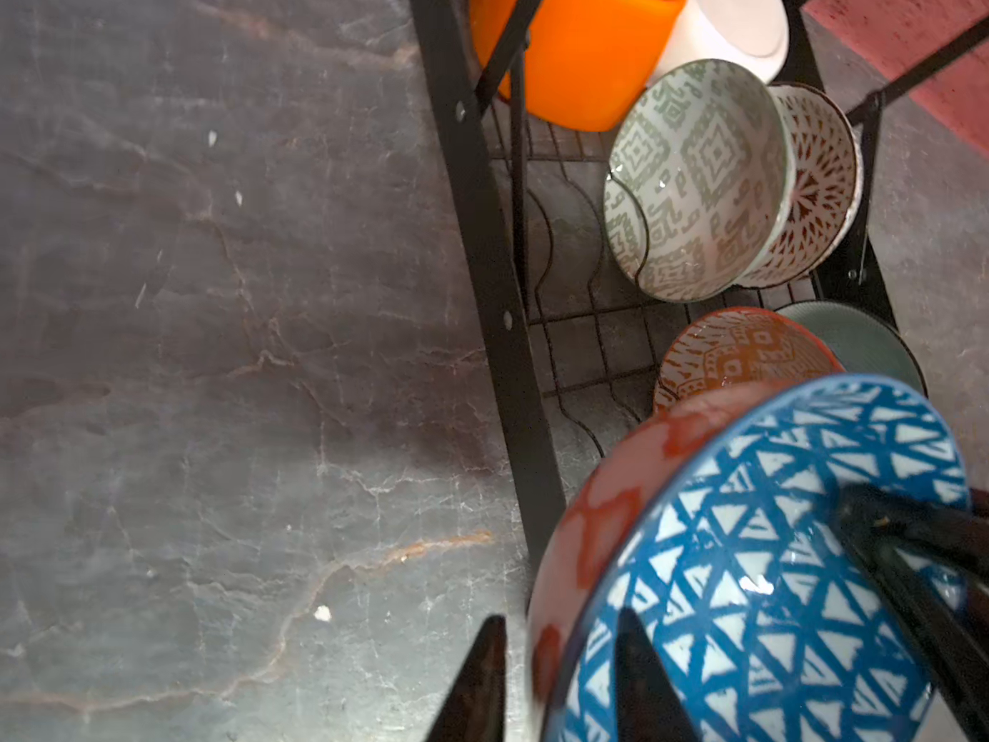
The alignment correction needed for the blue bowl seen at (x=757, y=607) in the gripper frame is 6 cm right and 4 cm down.
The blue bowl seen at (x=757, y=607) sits 14 cm from the camera.
